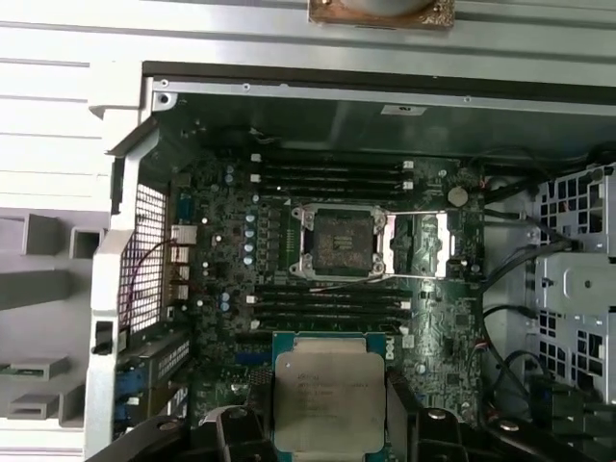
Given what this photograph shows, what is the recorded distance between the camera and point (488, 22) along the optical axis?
41.9 centimetres

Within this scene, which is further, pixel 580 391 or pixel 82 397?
pixel 82 397

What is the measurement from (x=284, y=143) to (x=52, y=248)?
254 millimetres

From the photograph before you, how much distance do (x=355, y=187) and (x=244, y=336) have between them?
181 mm

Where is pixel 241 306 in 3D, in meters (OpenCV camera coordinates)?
(-0.063, 0.069, 0.371)

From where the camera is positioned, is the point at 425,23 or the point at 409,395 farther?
the point at 425,23

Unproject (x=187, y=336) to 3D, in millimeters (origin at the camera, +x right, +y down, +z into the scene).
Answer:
(-110, 94, 352)

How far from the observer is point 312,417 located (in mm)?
146

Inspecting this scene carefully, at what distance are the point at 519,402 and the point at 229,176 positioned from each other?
1.177 feet

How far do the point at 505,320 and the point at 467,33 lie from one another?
31.4cm

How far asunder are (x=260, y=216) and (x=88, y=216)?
0.178 meters

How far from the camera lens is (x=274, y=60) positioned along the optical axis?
0.409m

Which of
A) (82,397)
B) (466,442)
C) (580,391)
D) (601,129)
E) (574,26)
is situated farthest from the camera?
(574,26)

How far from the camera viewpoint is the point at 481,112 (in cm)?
24.7

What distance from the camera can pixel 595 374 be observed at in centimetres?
31.1

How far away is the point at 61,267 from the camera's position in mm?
383

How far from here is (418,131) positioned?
30.4 cm

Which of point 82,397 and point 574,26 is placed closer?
point 82,397

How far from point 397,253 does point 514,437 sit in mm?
281

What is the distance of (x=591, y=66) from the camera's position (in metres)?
0.420

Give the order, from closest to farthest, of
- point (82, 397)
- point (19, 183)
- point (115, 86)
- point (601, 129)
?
1. point (115, 86)
2. point (601, 129)
3. point (82, 397)
4. point (19, 183)

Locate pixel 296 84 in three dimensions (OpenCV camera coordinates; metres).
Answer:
(-0.006, -0.092, 0.233)

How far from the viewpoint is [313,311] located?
1.221 ft
